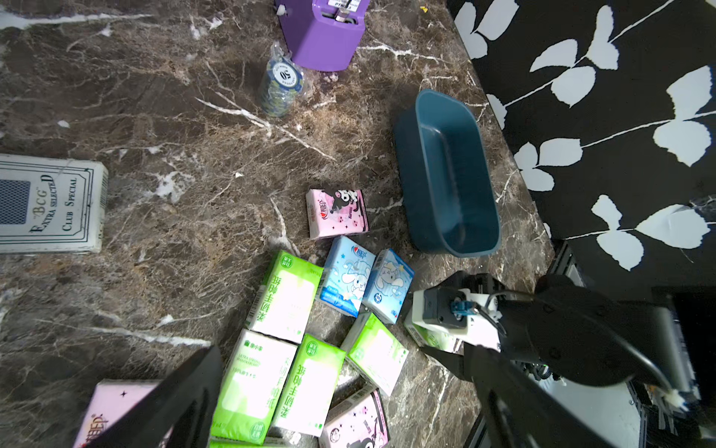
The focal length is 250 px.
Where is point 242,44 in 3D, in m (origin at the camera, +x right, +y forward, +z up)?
(-0.135, 0.310, 0.200)

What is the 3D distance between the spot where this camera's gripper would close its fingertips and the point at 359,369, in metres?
0.207

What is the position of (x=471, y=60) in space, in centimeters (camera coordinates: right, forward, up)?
(34.1, 71.1, 41.5)

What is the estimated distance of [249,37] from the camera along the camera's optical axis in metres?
0.318

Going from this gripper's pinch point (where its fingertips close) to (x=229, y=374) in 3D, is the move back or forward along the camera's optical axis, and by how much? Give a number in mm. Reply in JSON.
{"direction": "forward", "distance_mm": 113}

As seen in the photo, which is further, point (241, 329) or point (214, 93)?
point (214, 93)

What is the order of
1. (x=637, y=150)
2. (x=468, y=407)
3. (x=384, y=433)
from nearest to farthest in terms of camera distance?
(x=384, y=433) → (x=468, y=407) → (x=637, y=150)

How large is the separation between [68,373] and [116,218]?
0.110m

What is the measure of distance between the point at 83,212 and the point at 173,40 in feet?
0.632

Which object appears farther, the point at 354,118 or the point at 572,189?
the point at 572,189

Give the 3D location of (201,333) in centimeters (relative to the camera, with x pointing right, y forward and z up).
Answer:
(-13.6, 22.7, -9.8)

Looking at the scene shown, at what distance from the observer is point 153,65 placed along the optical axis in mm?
253

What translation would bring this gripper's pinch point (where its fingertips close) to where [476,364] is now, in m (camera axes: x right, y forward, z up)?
(0.047, 0.000, -0.002)

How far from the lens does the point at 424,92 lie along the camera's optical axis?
38.1cm

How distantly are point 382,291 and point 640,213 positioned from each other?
0.712 m

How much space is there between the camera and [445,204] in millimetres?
443

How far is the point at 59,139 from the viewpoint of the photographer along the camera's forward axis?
205 millimetres

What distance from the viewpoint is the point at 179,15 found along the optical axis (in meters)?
0.277

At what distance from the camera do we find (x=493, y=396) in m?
0.085

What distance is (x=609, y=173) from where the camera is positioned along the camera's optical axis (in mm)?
603

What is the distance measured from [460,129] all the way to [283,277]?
0.391 meters

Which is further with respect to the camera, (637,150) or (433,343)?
(637,150)

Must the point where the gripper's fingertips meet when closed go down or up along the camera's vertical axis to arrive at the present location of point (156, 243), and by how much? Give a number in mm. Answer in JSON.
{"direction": "up", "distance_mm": 28}

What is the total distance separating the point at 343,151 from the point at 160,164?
212 mm

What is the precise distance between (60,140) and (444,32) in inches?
27.48

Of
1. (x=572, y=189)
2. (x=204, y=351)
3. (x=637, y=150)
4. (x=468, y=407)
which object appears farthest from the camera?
(x=572, y=189)

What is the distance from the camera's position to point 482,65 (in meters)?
0.697
